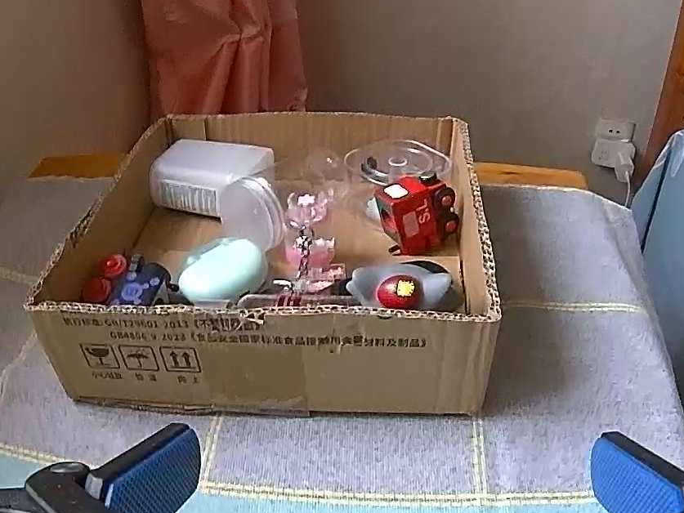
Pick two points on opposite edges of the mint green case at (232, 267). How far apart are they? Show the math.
Physical size ≈ 5.8 cm
Edge pixels: (183, 296), (262, 251)
Apparent size = sqrt((262 - 183)^2 + (296 - 251)^2) = 91 px
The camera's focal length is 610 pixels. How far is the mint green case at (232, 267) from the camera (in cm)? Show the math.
Distance from the camera = focal length * physical size / apparent size = 610 * 5.8 / 91 = 38.9 cm
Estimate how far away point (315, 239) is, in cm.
38.6
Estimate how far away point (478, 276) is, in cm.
33.7
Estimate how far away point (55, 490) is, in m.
0.078
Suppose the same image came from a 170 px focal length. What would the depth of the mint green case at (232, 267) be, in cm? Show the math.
Distance from the camera = focal length * physical size / apparent size = 170 * 5.8 / 91 = 10.8 cm
